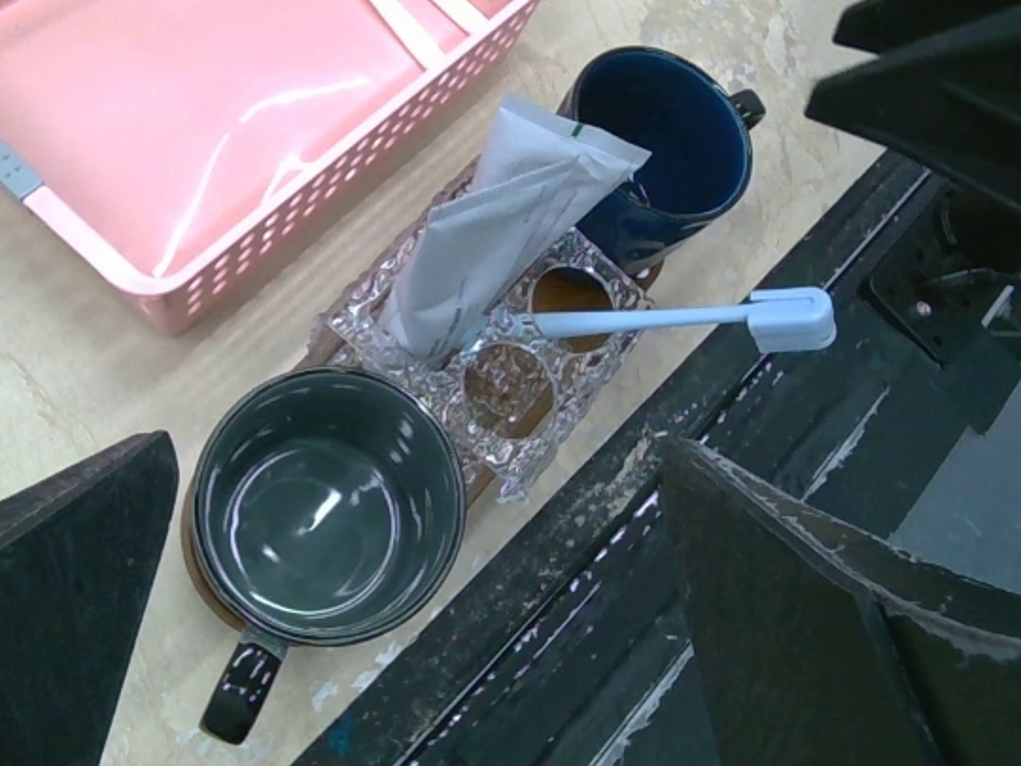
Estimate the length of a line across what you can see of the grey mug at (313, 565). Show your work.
True size ≈ 8.4 cm
Edge pixels: (215, 427), (367, 640)
Size in the image = √((367 - 215)² + (640 - 427)²) = 262 px
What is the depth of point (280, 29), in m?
0.46
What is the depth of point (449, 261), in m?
0.25
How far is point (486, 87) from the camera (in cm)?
48.3
